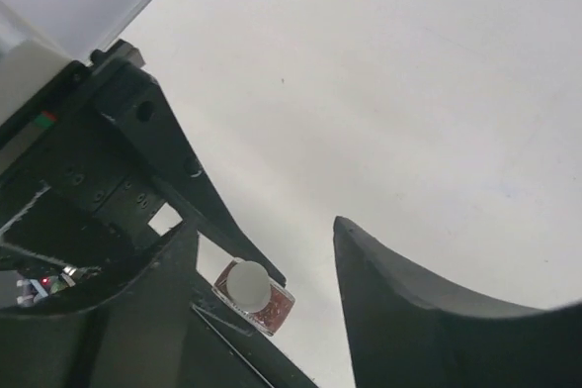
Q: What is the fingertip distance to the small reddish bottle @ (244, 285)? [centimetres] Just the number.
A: 3.1
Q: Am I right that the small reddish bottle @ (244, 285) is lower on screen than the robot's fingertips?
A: yes
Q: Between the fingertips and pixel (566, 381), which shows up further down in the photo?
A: pixel (566, 381)
